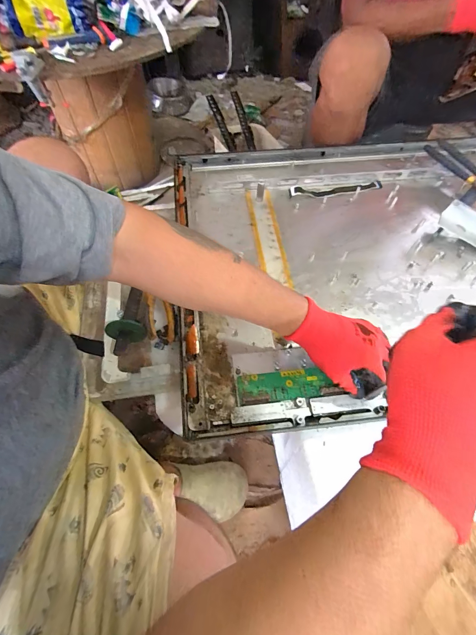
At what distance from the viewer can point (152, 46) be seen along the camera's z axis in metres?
0.63

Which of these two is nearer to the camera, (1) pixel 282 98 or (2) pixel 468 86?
(2) pixel 468 86

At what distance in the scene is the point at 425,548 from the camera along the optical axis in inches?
6.61

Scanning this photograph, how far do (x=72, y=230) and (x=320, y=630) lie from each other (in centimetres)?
31.2

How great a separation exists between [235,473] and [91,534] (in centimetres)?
39.1

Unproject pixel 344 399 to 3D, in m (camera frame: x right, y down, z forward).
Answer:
(0.153, 0.118, 0.448)

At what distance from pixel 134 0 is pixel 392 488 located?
90.0 centimetres

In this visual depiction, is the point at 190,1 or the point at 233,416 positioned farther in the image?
the point at 190,1

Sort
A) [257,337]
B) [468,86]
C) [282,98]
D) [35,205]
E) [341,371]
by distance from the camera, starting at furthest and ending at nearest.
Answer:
[282,98] > [468,86] > [257,337] > [341,371] > [35,205]

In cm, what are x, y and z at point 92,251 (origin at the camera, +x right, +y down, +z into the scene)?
(-13.5, -6.2, 28.0)

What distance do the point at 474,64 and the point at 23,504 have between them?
1230mm

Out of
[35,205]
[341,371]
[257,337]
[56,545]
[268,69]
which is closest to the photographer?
[35,205]

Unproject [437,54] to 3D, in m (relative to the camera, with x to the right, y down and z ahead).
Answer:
(0.514, -0.677, 0.778)

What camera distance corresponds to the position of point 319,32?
1407 mm

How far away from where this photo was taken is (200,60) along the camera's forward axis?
1.44 metres

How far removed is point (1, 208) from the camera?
0.23 metres

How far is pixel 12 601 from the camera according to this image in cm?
26.1

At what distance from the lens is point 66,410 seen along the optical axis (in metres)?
0.34

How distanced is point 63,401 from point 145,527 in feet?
0.53

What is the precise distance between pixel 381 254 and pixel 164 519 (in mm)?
556

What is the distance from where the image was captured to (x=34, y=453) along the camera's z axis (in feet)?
0.91

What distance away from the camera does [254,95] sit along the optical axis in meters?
1.41
